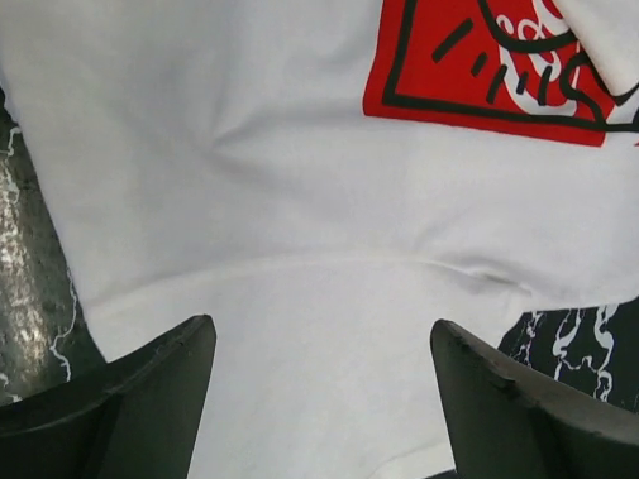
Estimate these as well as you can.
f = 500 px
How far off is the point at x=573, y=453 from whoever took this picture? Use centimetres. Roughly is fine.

6 cm

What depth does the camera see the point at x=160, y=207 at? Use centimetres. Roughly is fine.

23 cm

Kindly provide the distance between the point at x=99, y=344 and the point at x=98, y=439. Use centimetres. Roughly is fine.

17 cm

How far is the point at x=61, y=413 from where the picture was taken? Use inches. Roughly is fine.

3 in

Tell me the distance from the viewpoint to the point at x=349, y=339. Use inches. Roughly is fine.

11 in

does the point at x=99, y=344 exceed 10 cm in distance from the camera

yes

